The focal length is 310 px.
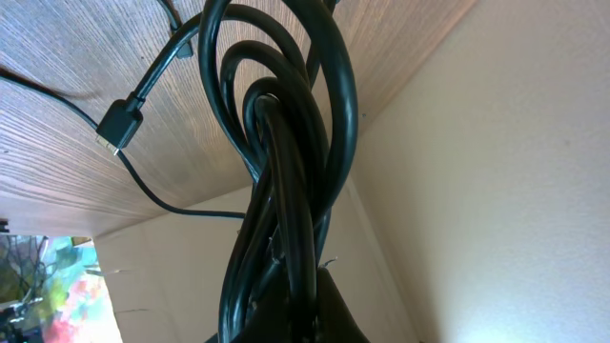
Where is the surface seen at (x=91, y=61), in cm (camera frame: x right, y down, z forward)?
(-17.3, -9.0, 24.7)

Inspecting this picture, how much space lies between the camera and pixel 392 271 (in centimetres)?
95.5

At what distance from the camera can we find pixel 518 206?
1.405ft

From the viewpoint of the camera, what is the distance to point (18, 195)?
0.431 meters

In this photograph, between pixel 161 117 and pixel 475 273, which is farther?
pixel 475 273

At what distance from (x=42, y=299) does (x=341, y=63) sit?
2.720 meters

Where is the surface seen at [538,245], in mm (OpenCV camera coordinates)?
(319, 100, 418)

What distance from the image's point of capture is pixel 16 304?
1.856 m

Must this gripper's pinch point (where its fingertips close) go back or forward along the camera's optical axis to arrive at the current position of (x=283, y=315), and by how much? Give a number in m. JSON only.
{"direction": "back", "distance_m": 0.031}

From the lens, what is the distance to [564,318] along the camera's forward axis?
42.2 cm

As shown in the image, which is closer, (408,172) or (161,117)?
(161,117)

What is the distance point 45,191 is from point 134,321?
0.558 m

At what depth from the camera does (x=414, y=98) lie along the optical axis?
0.571 meters

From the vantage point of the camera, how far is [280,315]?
0.210 ft

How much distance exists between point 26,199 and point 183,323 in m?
0.560

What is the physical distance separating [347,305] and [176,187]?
598 mm

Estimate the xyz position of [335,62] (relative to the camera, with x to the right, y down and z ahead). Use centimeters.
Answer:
(0.7, -2.8, 7.7)

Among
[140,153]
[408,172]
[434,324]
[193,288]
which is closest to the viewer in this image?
[140,153]

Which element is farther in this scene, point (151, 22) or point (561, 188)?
point (561, 188)

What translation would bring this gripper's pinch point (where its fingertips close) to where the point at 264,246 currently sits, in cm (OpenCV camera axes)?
(-1.2, -1.0, 0.3)

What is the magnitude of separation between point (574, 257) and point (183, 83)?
0.503 meters

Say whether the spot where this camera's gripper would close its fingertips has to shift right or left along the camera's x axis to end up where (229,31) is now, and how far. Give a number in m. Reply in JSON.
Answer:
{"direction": "left", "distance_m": 0.067}

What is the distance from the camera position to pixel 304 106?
0.303 feet

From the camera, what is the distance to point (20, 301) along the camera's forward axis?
1882 millimetres

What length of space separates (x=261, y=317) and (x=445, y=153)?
54.4cm

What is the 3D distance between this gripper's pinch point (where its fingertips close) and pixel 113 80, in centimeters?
27.7

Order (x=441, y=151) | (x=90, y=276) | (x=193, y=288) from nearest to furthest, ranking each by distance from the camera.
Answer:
(x=441, y=151), (x=193, y=288), (x=90, y=276)
